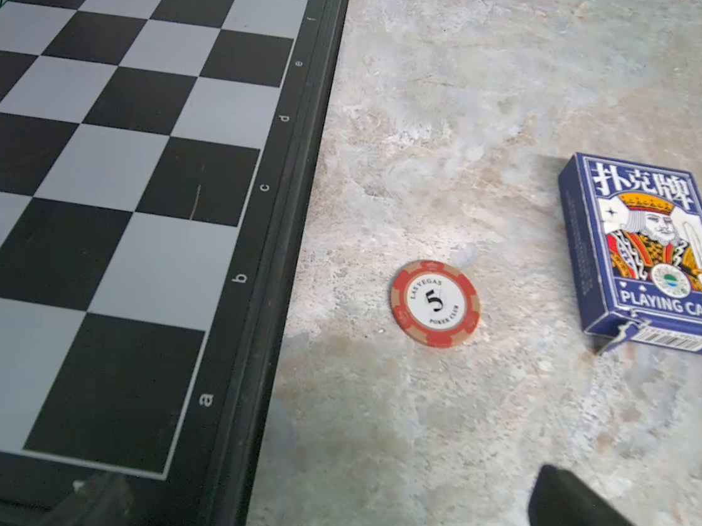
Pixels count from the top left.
I'm trying to figure out the layout here. Is the chessboard at x=27, y=160 on the left or the right of the poker chip in the photo?
left

Should the chessboard at x=27, y=160 go down or up in the frame in order to reach the poker chip?
down

Would a 0.3 meters advance of the gripper push its fingertips past the spot where they're even with the chessboard at x=27, y=160? Reply YES or NO.
YES

Is it true that advancing the gripper 0.19 meters would make its fingertips overshoot the poker chip? Reply YES or NO.
YES

